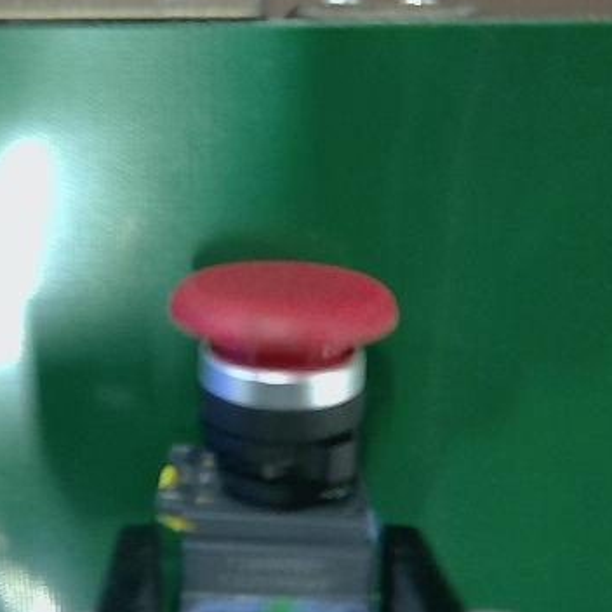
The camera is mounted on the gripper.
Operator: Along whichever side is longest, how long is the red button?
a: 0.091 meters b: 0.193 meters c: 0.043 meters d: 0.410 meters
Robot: c
